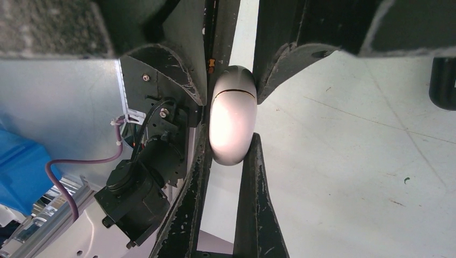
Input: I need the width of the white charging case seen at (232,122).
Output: 22 mm
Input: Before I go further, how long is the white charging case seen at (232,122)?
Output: 53 mm
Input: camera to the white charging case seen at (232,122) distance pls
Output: 108 mm
